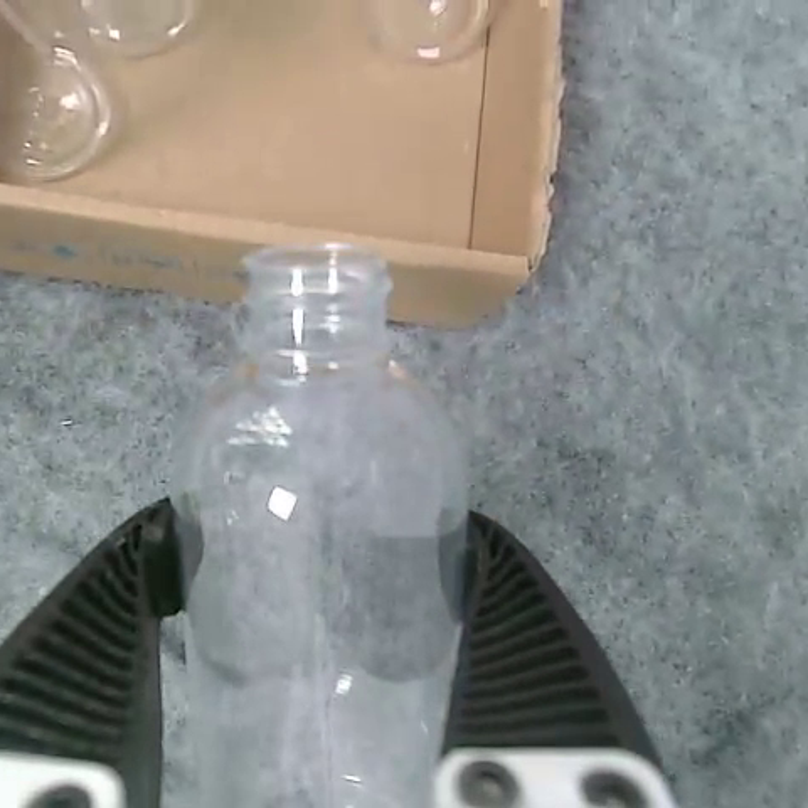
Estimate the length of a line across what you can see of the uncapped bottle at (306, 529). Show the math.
True size ~ 4.6 cm
Edges: (180, 529), (465, 529)
Size in the image = 465 - 180 = 285 px
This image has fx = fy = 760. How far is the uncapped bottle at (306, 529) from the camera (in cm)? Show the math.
Distance = focal length * true size / size in the image = 760 * 4.6 / 285 = 12.3 cm
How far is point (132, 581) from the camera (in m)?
0.110
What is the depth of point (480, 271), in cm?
16.7
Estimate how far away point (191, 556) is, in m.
0.121
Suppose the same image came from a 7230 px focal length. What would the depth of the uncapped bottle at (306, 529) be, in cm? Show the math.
Distance = focal length * true size / size in the image = 7230 * 4.6 / 285 = 116.7 cm
